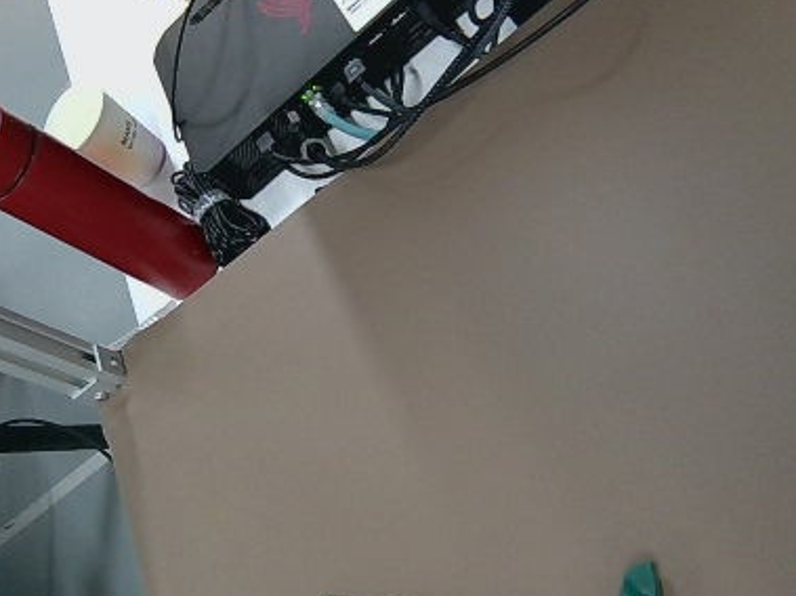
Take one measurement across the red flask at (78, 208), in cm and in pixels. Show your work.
Actual span ≈ 6.0 cm
Endpoints: (60, 239), (101, 169)
Span in pixels = √((101 − 60)² + (239 − 169)²) = 81 px
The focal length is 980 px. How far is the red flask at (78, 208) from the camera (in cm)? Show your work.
Depth = focal length × actual span / span in pixels = 980 × 6.0 / 81 = 72.6 cm
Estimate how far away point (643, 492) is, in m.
0.471
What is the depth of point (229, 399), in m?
0.650
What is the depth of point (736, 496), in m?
0.446
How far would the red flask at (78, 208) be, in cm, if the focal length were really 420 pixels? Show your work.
Depth = focal length × actual span / span in pixels = 420 × 6.0 / 81 = 31.1 cm
